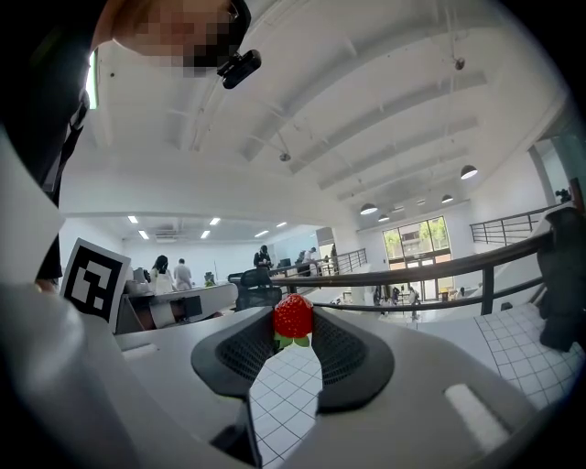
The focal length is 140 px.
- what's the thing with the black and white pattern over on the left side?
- it's a square black and white marker tag.
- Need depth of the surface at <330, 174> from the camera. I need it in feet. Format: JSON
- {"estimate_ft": 14}
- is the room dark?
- no, it's brightly lit
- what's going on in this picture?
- a gripper is holding a red strawberry in a big white open office with people working in the background.
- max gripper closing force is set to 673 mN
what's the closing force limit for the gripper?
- the closing force limit is 673 mN.
